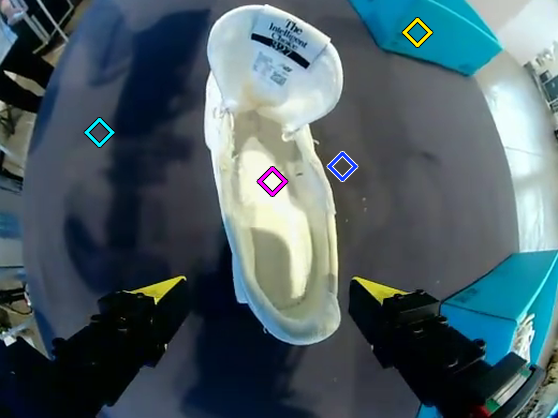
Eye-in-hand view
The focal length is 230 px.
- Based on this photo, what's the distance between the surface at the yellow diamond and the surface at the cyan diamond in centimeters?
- Roughly 50.7 cm
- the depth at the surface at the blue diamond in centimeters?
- Roughly 25.1 cm
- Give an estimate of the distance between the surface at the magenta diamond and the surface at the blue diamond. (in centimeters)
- Roughly 8.6 cm
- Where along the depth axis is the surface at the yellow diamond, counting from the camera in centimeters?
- Roughly 22.8 cm
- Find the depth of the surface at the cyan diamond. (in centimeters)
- Roughly 22.1 cm
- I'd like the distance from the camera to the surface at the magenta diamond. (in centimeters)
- Roughly 23.2 cm
